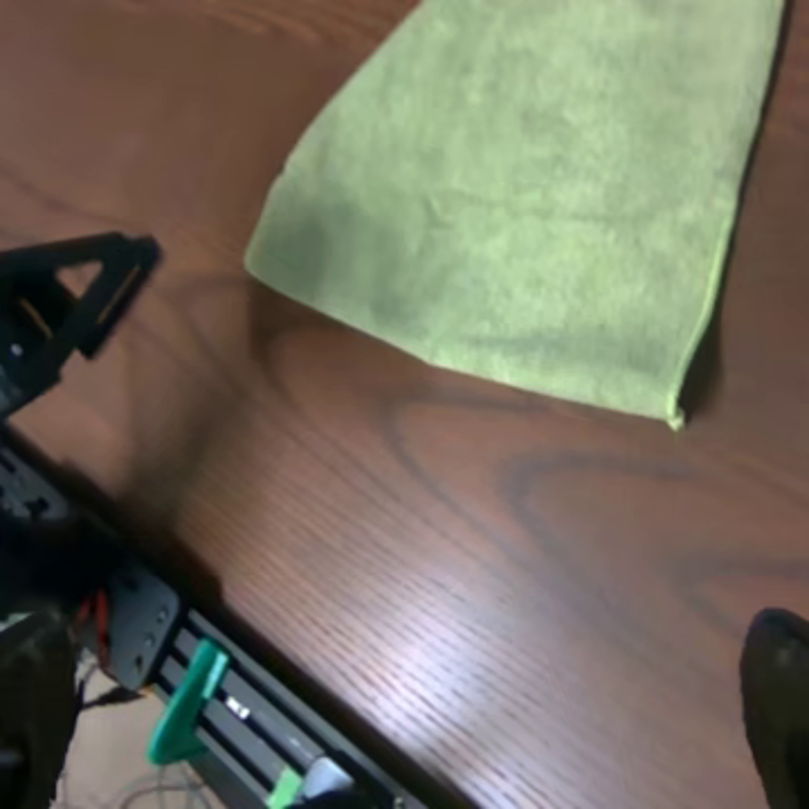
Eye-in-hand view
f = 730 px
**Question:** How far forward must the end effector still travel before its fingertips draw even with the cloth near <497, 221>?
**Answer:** Something like 37.0 centimeters.

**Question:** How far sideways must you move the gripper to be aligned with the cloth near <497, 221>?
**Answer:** It comes to 5.7 centimeters right.

